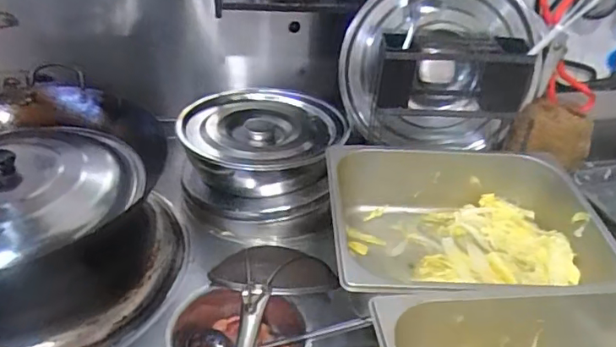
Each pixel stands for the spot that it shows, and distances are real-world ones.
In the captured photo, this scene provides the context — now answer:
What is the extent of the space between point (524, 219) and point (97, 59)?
0.922 meters

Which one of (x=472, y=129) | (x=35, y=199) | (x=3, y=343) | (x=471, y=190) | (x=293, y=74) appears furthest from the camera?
(x=293, y=74)

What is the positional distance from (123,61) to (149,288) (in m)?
0.624

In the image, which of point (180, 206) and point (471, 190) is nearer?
point (471, 190)

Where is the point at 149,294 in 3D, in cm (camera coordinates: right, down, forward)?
(-21.4, 16.3, 72.0)

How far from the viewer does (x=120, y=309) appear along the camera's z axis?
0.669 metres

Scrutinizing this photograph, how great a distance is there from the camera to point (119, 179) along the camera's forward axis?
796mm

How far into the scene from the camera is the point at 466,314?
53.5 centimetres

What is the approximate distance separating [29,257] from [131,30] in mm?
607

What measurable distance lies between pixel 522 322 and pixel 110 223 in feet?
1.709

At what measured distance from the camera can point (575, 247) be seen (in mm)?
672

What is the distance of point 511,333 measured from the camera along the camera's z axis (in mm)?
563

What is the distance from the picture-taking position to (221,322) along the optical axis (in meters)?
0.668

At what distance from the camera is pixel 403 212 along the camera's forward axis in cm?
78.1

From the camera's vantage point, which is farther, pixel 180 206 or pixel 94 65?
pixel 94 65

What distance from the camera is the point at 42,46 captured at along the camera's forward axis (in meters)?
1.166

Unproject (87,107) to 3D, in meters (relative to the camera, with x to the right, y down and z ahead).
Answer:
(-0.356, -0.106, 0.854)

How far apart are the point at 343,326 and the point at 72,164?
462 millimetres

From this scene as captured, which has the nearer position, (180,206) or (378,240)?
(378,240)

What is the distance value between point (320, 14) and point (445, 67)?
256 millimetres

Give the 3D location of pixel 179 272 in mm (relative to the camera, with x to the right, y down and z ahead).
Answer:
(-186, 144, 773)

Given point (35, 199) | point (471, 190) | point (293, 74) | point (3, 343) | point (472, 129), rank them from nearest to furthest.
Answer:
1. point (3, 343)
2. point (35, 199)
3. point (471, 190)
4. point (472, 129)
5. point (293, 74)

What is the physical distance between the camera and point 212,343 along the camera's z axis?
64.2 cm
